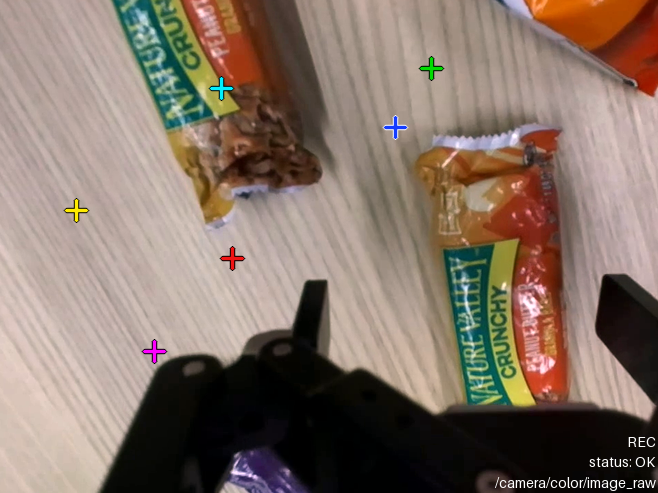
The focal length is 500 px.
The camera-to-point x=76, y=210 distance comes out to 0.20 m.
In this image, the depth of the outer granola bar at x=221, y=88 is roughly 0.15 m.
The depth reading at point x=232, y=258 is 0.20 m.
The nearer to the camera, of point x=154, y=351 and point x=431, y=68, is point x=431, y=68.
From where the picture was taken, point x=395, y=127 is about 0.18 m away.
